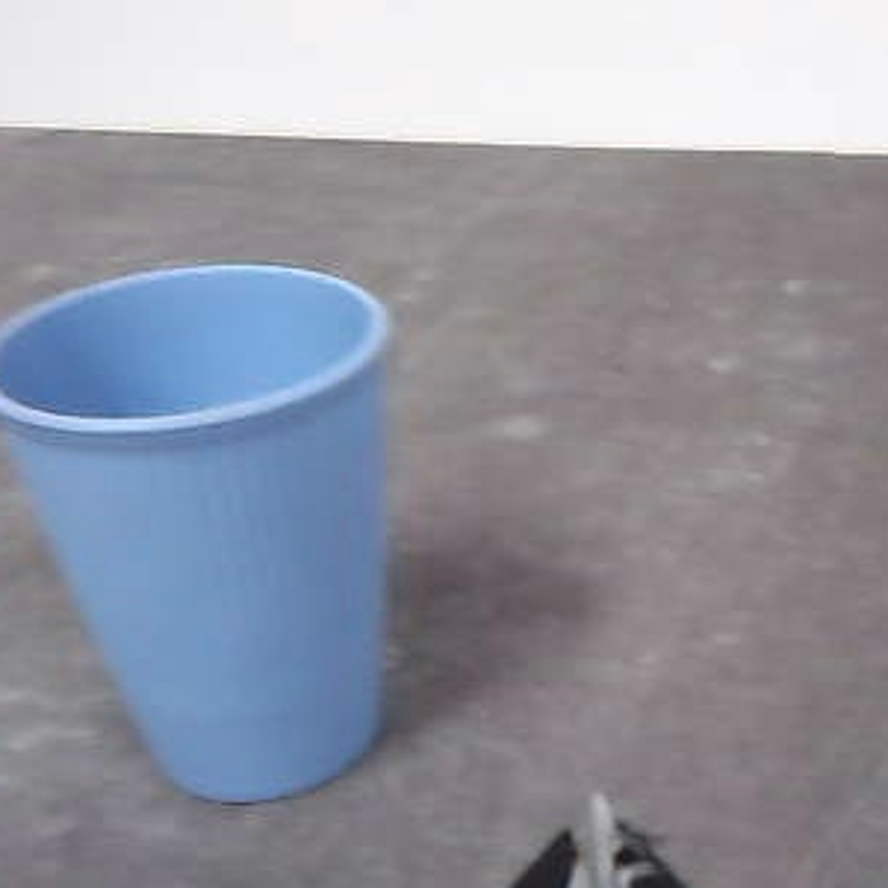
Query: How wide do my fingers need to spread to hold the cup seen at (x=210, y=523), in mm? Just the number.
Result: 71
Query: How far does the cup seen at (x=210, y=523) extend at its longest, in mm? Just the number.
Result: 119
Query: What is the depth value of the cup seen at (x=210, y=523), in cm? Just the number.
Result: 25.6
